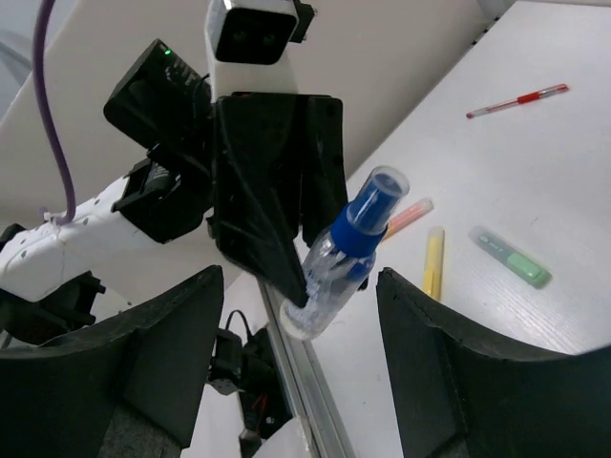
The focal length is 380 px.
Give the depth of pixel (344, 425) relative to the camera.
About 532 mm.

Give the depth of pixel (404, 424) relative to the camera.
About 103 mm.

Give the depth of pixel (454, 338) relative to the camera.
About 78 mm.

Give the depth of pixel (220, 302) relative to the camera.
About 146 mm.

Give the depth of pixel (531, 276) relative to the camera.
About 445 mm.

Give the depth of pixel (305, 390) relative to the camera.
About 608 mm.

